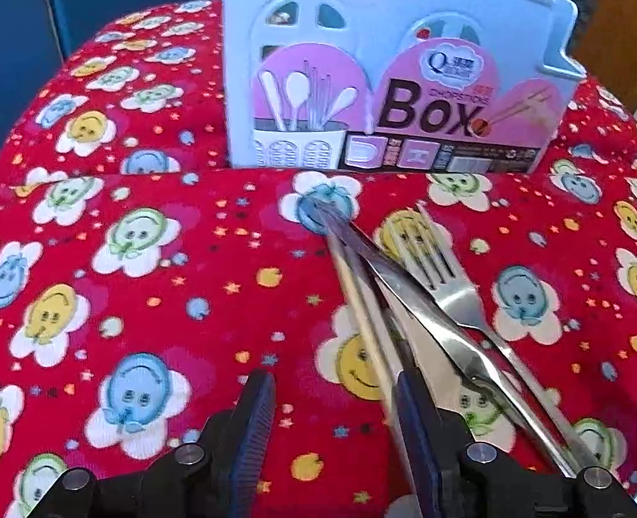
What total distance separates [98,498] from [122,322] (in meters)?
0.086

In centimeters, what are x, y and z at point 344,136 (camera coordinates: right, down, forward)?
(1.2, -5.8, 18.0)

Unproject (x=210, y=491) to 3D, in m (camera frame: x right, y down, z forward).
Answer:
(-0.023, 0.047, 0.067)

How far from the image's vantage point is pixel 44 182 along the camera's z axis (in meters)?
0.185

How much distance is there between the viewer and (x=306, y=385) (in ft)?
0.422

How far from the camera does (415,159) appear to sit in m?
0.195

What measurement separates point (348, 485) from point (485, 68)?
0.178m

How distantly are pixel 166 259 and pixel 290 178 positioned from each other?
2.76 inches

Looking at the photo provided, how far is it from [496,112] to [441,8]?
0.065 metres

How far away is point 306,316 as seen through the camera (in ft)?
0.475

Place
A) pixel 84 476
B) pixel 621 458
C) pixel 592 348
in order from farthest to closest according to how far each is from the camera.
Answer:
pixel 592 348 > pixel 621 458 > pixel 84 476

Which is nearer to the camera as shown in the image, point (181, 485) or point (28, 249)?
point (181, 485)

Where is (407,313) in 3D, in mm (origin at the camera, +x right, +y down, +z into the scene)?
(33, 20, 145)

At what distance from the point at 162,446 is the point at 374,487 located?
0.232 feet

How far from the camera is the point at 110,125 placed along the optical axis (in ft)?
0.709

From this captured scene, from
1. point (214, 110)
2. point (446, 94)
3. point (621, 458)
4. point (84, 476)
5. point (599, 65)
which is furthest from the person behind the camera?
point (599, 65)

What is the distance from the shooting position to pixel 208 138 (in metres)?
0.228

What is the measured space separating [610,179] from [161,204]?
0.277m

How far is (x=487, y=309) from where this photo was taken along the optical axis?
5.83 inches

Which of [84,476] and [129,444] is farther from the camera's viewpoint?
[129,444]

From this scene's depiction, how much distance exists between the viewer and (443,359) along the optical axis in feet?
0.440

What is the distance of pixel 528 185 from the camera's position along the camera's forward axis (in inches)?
7.79

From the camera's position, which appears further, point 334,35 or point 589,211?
point 589,211
